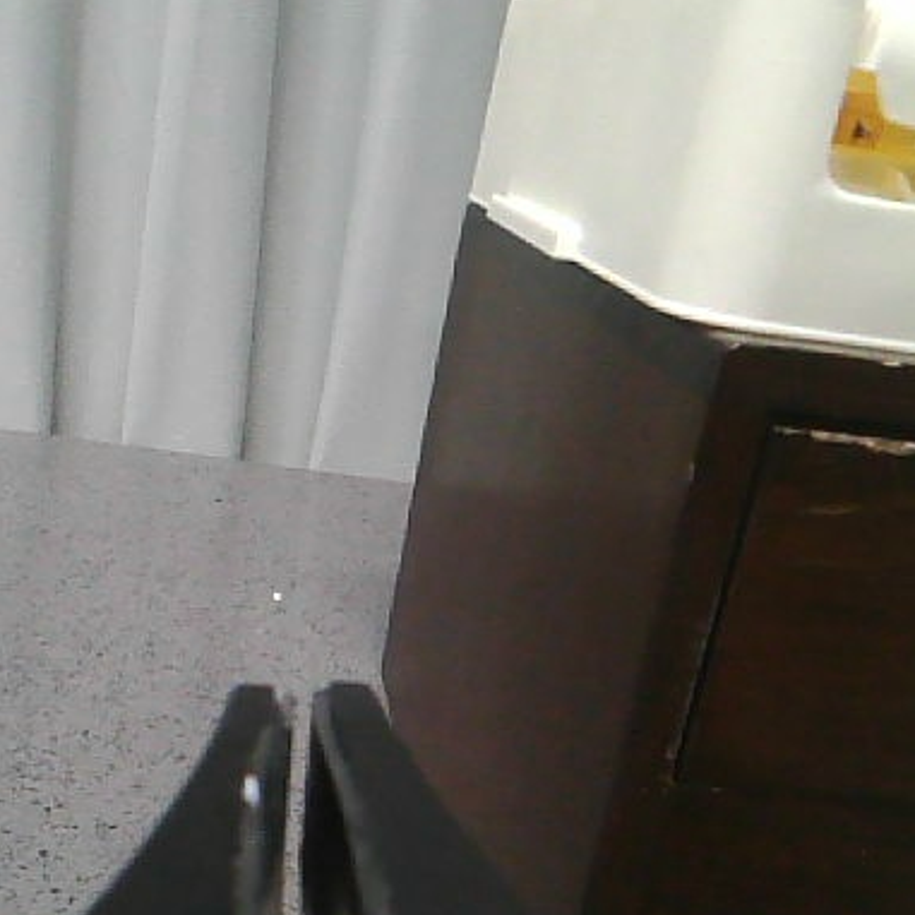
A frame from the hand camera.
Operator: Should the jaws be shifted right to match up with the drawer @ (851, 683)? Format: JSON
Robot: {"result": true}
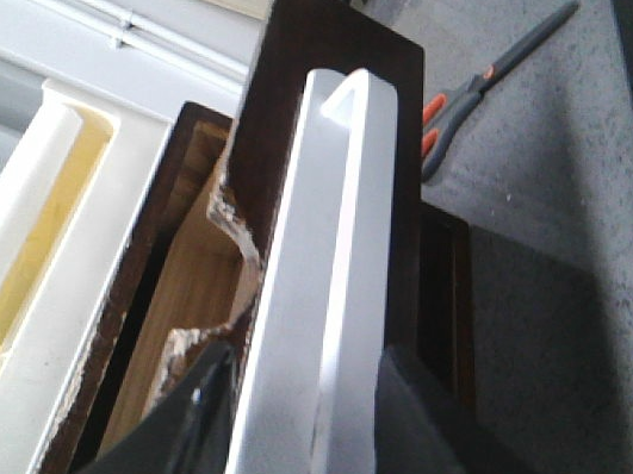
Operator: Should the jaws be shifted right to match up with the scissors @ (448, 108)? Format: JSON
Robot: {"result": true}
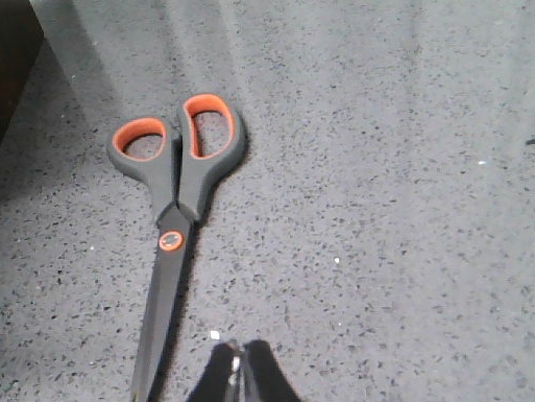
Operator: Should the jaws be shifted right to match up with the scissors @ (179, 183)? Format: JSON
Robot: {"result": false}
